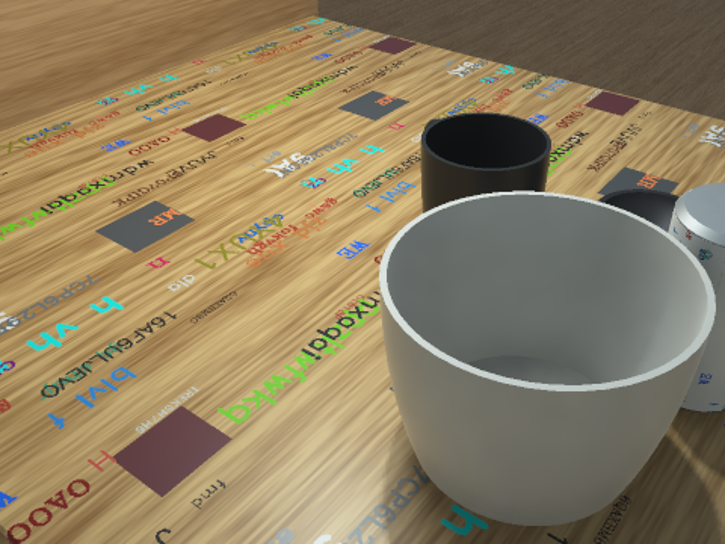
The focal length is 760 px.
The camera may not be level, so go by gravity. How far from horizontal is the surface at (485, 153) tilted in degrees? 88 deg
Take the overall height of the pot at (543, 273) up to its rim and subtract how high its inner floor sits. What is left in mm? 109mm
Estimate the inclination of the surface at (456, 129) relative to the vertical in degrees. 1 deg
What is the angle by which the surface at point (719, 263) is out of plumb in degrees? 0 deg
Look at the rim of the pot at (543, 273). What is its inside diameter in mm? 153mm
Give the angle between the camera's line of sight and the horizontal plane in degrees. 36 deg
